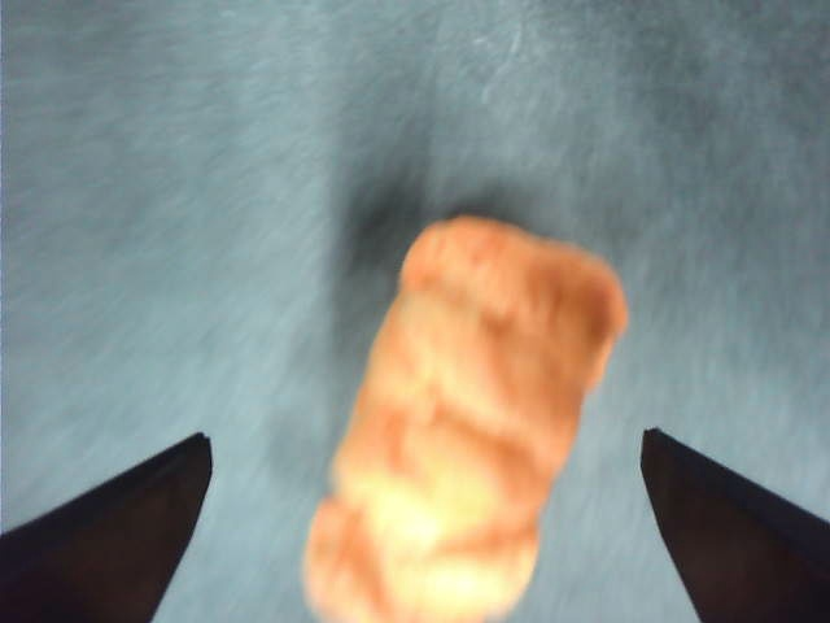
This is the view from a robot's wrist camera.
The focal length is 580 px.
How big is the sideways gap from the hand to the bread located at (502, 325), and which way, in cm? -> Just about 1.6cm to the right.
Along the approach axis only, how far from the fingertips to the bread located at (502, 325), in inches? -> Roughly 0.4in ahead of the tips.
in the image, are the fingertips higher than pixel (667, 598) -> Yes.
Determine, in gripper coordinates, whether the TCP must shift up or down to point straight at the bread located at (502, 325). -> Move the gripper up.
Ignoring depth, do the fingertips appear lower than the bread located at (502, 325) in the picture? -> Yes.
